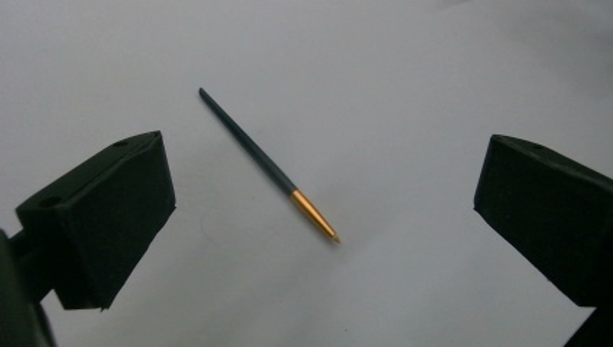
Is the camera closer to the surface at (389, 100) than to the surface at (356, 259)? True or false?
false
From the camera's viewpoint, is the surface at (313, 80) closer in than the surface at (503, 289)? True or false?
false
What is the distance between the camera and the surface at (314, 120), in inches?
around 9.1 inches
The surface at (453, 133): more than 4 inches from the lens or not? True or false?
true
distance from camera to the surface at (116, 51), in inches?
around 9.6 inches
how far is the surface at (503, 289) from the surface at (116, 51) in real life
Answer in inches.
around 12.5 inches
